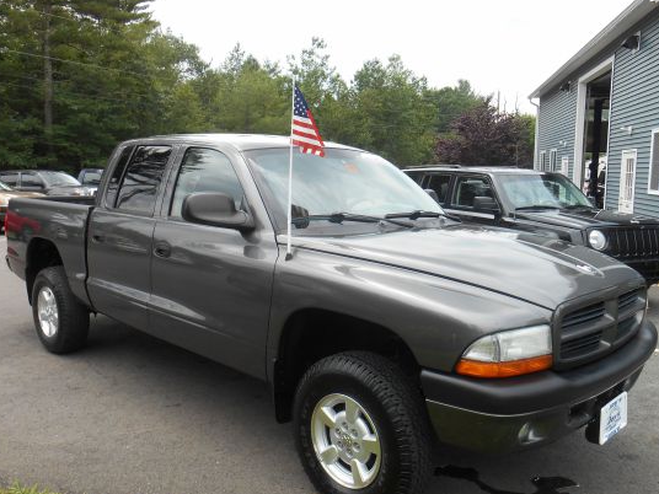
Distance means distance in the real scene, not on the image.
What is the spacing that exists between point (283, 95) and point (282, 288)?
59.9m

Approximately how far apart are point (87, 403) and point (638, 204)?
13.1m

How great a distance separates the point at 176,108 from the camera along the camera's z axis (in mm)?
42034

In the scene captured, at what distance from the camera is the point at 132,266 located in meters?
4.24

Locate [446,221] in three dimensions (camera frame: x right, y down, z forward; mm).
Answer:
(772, -166, 4005)

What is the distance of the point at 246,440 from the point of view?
3.73 metres

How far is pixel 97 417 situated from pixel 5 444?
56 cm

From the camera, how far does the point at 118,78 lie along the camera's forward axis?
35.4 m

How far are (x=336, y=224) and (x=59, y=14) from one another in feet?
114

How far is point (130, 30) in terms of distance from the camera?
39135 mm

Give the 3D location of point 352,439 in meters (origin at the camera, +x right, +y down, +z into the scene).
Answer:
(0.11, 0.89, 2.85)

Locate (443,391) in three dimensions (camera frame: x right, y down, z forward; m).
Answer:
(0.46, 0.59, 2.49)

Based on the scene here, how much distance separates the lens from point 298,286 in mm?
3039

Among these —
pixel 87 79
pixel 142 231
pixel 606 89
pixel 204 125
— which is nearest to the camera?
pixel 142 231

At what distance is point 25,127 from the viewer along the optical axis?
100 feet

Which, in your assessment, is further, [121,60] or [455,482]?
[121,60]

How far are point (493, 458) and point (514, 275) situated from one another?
4.20ft

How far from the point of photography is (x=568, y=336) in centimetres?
262

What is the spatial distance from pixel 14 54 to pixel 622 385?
34.3m

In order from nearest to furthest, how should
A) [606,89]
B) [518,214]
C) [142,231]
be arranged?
[142,231], [518,214], [606,89]

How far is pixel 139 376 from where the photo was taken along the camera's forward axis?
484 cm

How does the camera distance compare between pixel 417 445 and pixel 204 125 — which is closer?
pixel 417 445

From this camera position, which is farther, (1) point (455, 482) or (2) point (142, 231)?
(2) point (142, 231)
